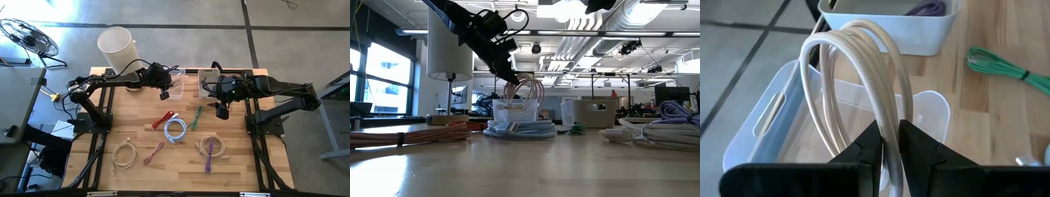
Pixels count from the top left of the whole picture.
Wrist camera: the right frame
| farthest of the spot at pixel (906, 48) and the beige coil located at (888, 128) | the spot at pixel (906, 48) |
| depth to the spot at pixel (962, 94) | 25.1 centimeters |
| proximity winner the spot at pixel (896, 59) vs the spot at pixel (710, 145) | the spot at pixel (896, 59) |
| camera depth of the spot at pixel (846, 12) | 31.9 centimeters |
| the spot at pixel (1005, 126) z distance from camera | 22.4 centimeters |
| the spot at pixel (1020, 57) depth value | 26.4 centimeters |
